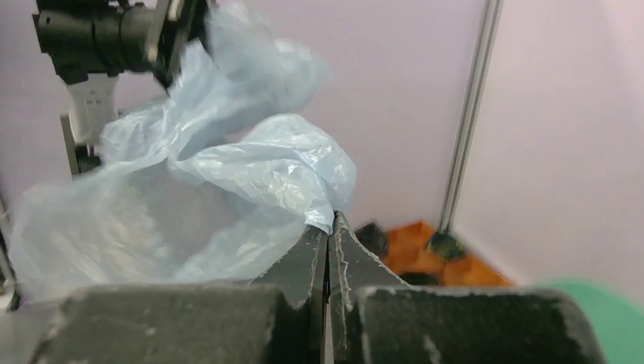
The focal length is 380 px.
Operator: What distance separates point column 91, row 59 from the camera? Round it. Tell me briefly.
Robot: Point column 91, row 59 is at a depth of 33cm.
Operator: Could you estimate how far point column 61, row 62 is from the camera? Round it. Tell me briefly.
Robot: The z-distance from the camera to point column 61, row 62 is 35cm.
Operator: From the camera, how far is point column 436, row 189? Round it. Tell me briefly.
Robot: In camera coordinates, point column 436, row 189 has a depth of 105cm.
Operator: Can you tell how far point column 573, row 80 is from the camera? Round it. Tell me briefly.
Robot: Seen from the camera, point column 573, row 80 lies at a depth of 69cm.
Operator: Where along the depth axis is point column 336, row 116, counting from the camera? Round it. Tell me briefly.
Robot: The depth of point column 336, row 116 is 84cm.
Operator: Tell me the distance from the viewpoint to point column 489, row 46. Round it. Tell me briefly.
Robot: From where the picture was taken, point column 489, row 46 is about 87cm away.
